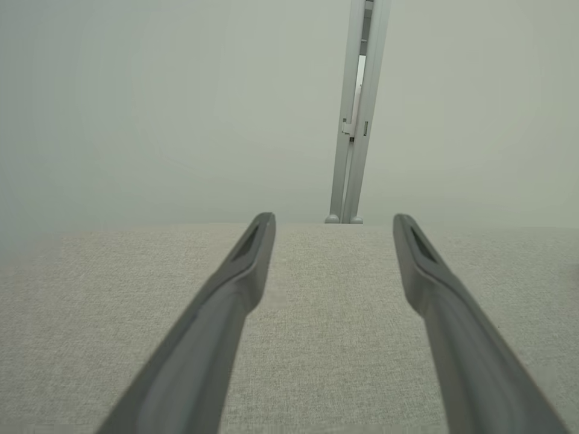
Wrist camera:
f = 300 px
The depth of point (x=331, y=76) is 67 centimetres.
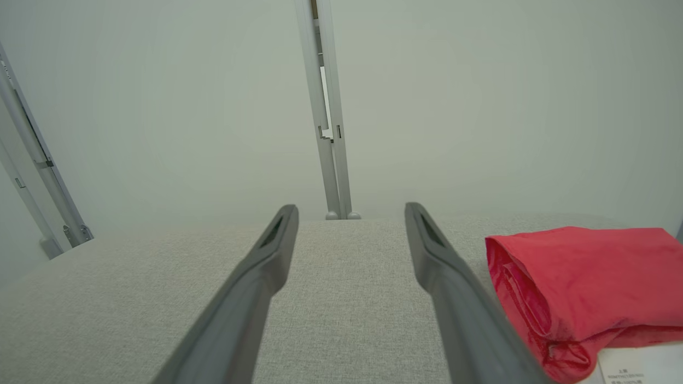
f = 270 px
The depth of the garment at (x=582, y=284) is 23 centimetres.
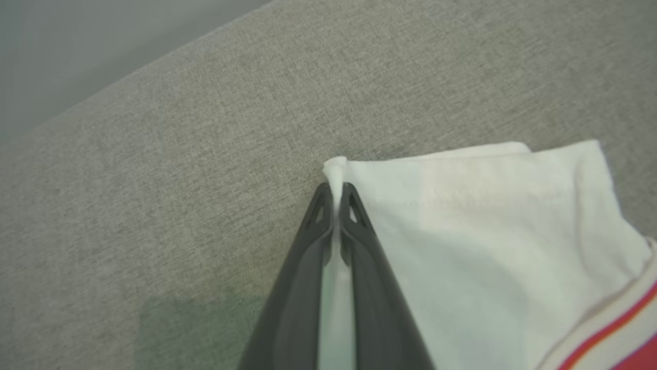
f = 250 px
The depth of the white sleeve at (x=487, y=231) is 9 centimetres.
